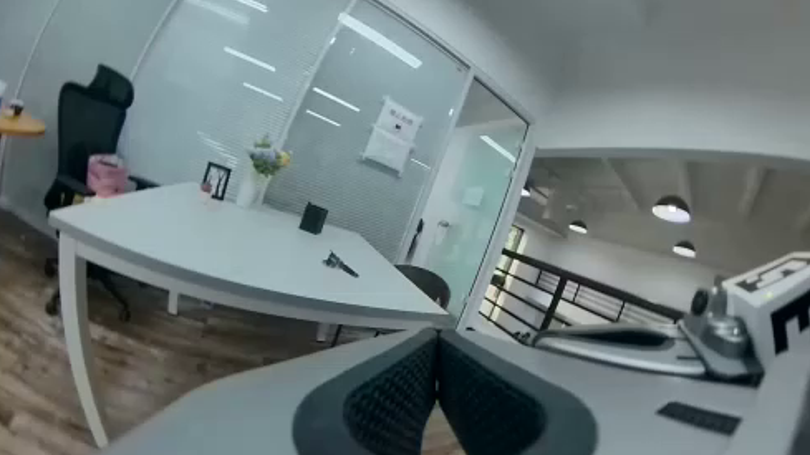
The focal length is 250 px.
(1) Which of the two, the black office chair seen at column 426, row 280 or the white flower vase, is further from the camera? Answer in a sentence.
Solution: The black office chair, it's more distant.
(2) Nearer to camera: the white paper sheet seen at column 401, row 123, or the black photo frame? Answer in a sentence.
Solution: It looks like the black photo frame is nearer.
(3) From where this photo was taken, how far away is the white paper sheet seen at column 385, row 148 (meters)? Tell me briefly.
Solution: Maybe 1.747m.
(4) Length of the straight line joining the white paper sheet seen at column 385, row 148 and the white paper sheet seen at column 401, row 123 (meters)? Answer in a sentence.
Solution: I'd say 0.227m.
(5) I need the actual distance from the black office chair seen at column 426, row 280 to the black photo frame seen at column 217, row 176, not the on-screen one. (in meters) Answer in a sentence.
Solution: My estimate is 1.262m.
